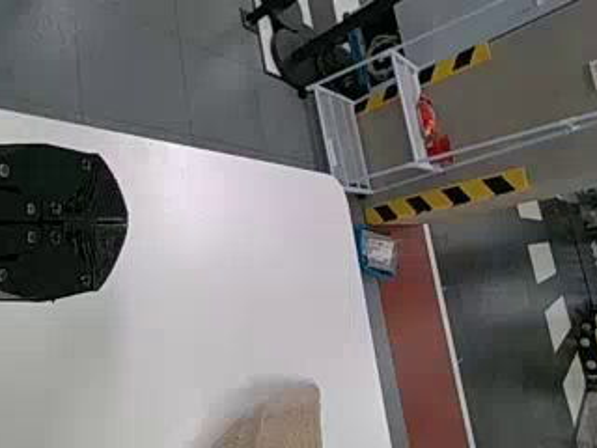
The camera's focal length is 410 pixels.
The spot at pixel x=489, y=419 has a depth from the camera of 325.1 cm.
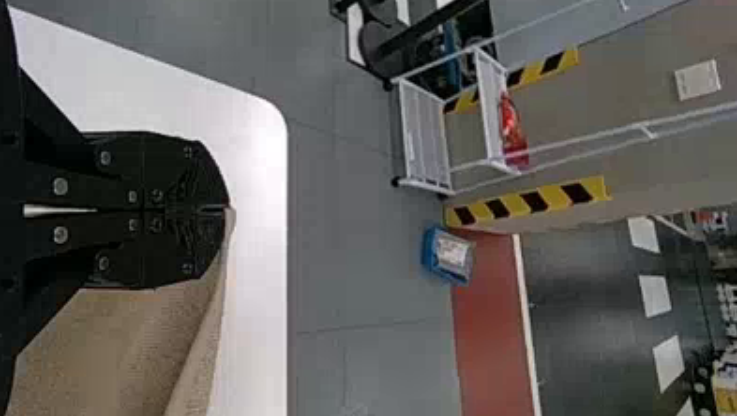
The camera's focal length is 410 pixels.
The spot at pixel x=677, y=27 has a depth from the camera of 160.3 cm.
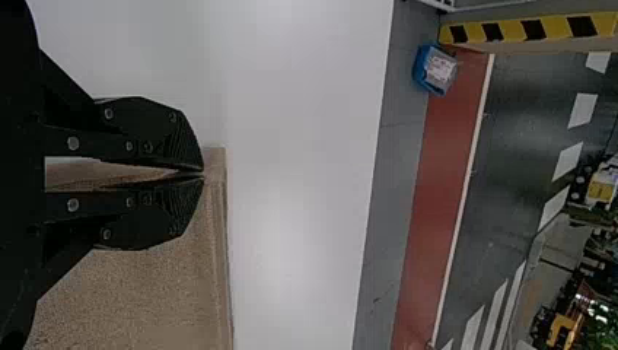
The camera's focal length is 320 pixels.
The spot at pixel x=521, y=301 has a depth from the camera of 589.6 cm.
